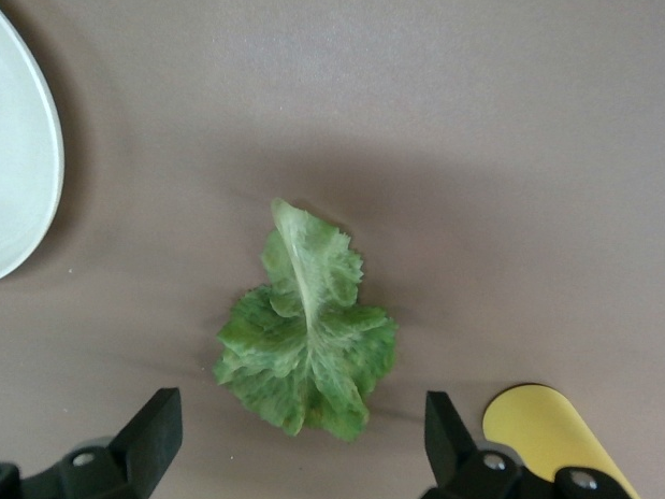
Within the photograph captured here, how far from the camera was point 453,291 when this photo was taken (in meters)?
0.268

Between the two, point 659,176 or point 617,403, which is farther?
point 617,403

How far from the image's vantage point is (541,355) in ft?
0.912

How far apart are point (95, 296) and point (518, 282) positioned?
28.2cm

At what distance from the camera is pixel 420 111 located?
23.3 centimetres

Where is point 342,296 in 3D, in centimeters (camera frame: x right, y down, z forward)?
(0.6, 2.9, 25.6)

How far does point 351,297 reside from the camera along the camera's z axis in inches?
10.09

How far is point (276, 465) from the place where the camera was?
323 mm

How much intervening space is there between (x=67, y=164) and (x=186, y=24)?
113 mm

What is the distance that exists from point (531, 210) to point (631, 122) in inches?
2.74

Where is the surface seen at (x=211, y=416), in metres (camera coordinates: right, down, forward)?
(-0.091, 0.126, 0.312)

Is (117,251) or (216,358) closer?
(117,251)

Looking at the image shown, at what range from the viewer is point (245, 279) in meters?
0.275

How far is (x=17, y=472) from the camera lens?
10.4 centimetres

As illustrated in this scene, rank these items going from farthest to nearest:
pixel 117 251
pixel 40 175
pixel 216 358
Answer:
pixel 216 358, pixel 117 251, pixel 40 175

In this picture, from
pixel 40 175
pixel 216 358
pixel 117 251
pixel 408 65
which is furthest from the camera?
pixel 216 358

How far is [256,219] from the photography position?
260mm

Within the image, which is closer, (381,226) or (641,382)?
(381,226)

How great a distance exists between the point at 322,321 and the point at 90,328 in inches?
6.62

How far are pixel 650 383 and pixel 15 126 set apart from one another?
1.435 feet

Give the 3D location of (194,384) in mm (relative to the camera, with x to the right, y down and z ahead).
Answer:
(-100, 99, 303)

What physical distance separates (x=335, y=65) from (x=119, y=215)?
0.162 m

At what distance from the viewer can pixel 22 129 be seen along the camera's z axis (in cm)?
24.3
